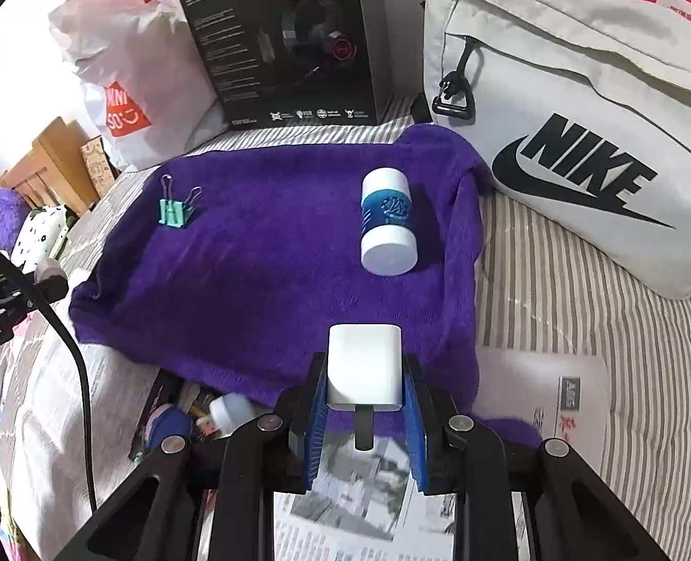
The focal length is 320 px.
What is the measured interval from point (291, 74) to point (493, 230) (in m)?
0.271

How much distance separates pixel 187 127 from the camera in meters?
0.356

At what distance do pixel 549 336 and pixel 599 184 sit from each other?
10.9 cm

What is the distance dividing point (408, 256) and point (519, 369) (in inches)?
3.85

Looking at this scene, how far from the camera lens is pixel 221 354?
8.08 inches

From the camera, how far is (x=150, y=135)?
1.085 feet

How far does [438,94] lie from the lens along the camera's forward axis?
20.4 centimetres

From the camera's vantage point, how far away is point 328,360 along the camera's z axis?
0.109m

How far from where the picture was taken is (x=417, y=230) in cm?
22.8

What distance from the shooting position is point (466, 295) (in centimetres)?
16.2

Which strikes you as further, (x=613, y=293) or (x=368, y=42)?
(x=368, y=42)

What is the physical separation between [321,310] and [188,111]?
33.6cm

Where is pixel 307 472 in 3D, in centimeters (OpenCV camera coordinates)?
(-0.9, 4.5, 6.4)

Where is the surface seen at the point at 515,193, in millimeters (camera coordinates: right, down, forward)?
(133, -70, 219)

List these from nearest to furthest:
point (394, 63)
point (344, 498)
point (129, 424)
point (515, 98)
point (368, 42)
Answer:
1. point (344, 498)
2. point (515, 98)
3. point (129, 424)
4. point (368, 42)
5. point (394, 63)

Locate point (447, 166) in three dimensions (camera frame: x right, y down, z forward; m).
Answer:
(0.077, -0.087, 0.223)

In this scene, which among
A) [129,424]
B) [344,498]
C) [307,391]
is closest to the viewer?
[307,391]

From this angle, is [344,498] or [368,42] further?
[368,42]

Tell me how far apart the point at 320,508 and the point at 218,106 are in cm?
45.7

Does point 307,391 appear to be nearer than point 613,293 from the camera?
Yes

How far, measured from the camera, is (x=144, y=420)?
0.180 m

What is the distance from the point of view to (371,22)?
241 millimetres

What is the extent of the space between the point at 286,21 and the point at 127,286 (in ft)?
1.014
